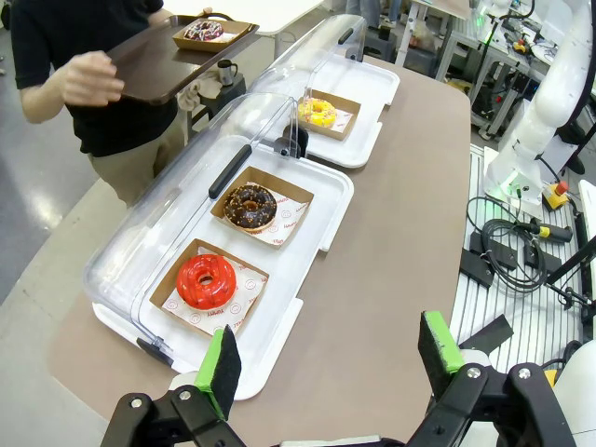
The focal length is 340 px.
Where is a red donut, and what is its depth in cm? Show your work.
Pixel: (206, 283)
Opposite edges: (177, 282), (235, 282)
Size in pixels = 235 − 177 = 58 px
Real size ≈ 8.9 cm
Depth = focal length × real size ÷ size in pixels = 340 × 8.9 ÷ 58 = 52.2 cm
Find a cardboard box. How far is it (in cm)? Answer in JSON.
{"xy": [238, 28], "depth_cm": 65.3}
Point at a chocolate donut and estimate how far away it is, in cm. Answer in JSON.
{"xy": [249, 207], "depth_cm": 58.5}
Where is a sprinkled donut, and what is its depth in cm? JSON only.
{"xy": [208, 30], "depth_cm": 62.6}
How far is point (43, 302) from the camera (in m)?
1.306
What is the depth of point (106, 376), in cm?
42.2
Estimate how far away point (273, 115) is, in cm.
49.6
